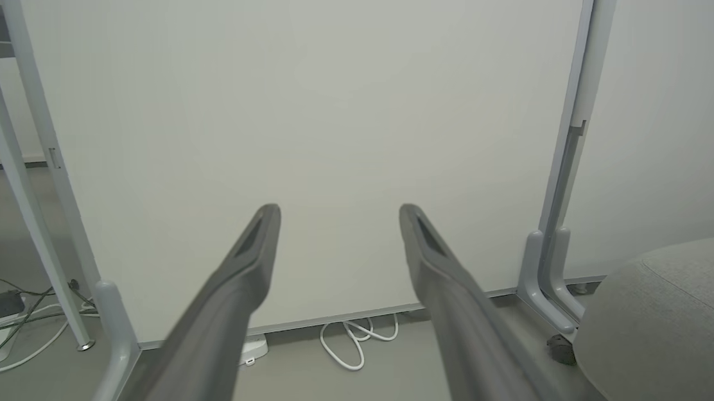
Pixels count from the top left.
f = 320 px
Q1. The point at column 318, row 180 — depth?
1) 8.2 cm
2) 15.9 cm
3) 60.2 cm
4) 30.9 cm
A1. 3

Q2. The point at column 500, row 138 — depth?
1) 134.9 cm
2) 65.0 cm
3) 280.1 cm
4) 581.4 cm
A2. 2

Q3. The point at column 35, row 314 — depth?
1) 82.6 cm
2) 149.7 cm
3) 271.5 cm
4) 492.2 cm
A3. 1

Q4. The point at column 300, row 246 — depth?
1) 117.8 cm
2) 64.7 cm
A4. 2

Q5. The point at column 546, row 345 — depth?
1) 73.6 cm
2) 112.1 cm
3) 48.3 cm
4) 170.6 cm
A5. 1

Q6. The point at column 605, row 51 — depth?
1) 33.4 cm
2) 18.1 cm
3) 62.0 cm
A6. 3

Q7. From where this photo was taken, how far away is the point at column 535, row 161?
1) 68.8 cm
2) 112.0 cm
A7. 1

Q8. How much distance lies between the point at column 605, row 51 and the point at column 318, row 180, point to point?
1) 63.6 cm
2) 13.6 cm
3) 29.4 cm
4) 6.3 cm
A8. 1

